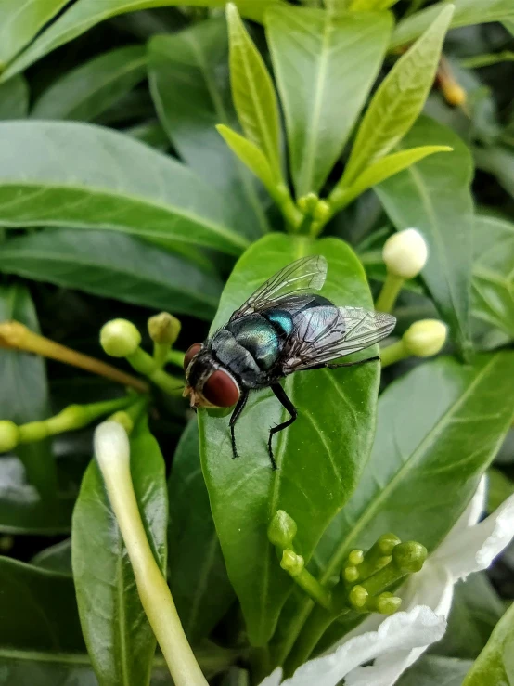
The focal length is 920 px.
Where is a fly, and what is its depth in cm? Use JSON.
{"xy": [278, 343], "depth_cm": 6.2}
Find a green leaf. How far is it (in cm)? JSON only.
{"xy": [296, 446], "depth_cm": 5.3}
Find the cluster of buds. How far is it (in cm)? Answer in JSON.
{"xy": [353, 573], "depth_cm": 5.1}
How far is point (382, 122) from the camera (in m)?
0.061
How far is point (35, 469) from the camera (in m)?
0.064
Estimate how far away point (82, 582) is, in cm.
5.4
